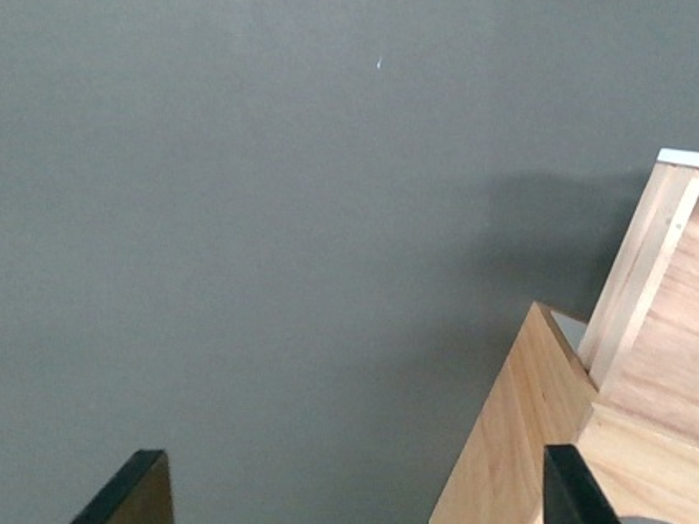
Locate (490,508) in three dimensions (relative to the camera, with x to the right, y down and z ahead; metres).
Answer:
(0.110, 0.192, 0.493)

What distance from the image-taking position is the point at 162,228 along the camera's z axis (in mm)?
598

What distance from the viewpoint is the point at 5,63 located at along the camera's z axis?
0.573 meters

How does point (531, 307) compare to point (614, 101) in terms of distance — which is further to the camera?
point (531, 307)

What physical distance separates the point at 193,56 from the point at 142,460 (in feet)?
1.540

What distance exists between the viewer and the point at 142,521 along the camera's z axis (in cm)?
14.0

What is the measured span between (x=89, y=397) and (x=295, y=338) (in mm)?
219

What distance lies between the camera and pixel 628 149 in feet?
1.753

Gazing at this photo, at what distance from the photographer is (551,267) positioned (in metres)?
0.570

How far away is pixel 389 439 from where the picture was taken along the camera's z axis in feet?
2.078

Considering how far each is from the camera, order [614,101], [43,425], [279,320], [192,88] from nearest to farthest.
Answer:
[614,101]
[192,88]
[279,320]
[43,425]

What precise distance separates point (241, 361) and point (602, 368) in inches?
13.61

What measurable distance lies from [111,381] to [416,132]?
1.256 ft

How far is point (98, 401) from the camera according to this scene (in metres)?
0.655

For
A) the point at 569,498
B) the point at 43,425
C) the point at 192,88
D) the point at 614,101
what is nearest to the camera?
the point at 569,498

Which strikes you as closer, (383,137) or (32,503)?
(383,137)

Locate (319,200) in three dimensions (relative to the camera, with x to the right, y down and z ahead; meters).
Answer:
(-0.026, -0.055, 0.576)

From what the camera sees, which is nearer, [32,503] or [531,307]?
[531,307]

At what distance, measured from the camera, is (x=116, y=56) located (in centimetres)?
56.1

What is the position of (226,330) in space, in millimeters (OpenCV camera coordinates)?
(-115, 65, 619)

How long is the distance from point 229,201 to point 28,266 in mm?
205

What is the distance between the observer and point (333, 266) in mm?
591

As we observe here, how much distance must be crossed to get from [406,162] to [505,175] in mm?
88
